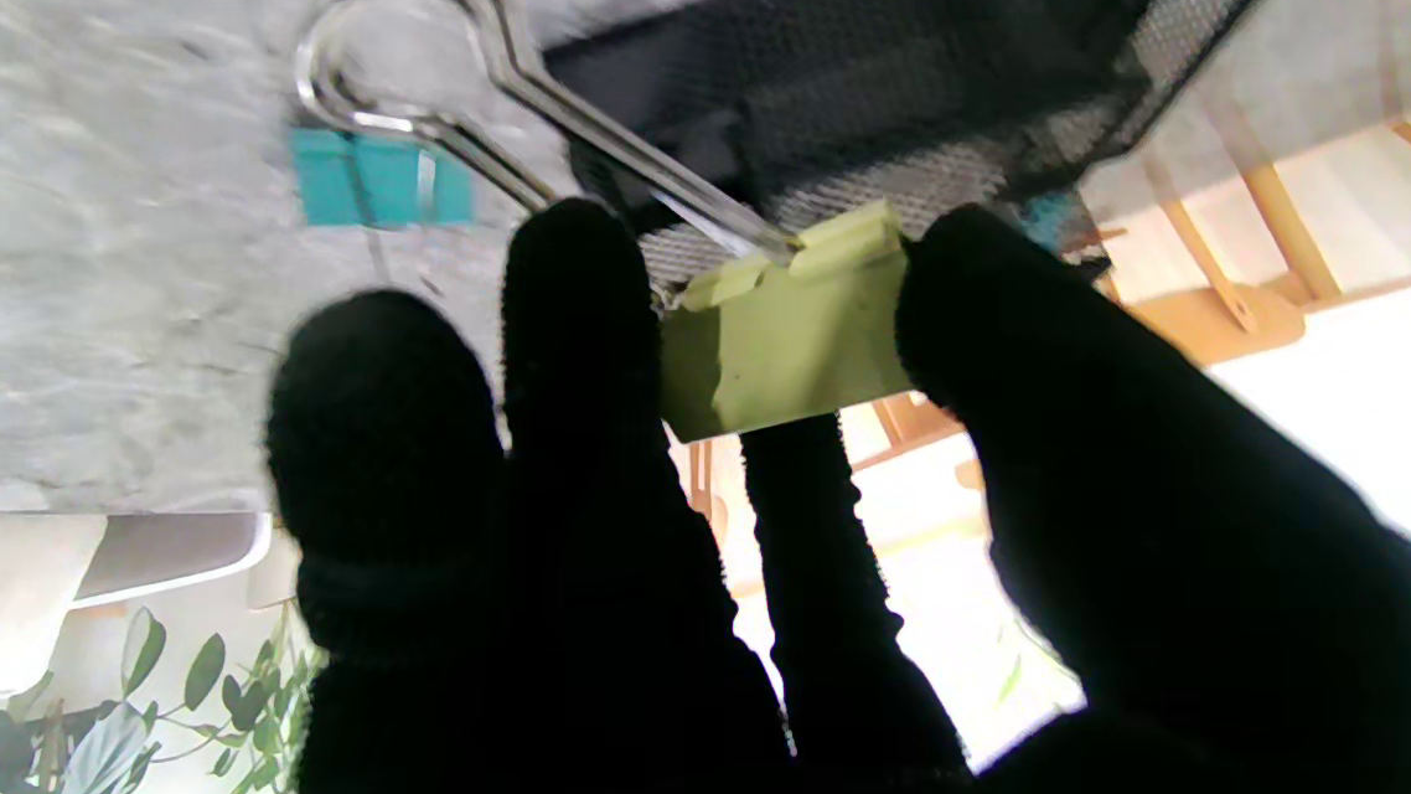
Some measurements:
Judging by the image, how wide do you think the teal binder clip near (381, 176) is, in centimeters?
2.9 centimeters or so.
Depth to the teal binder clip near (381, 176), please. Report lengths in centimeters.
I'd say 20.8 centimeters.
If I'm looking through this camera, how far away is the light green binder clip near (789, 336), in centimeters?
11.0 centimeters.
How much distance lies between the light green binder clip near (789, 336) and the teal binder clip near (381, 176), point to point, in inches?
Best guess: 6.5 inches.
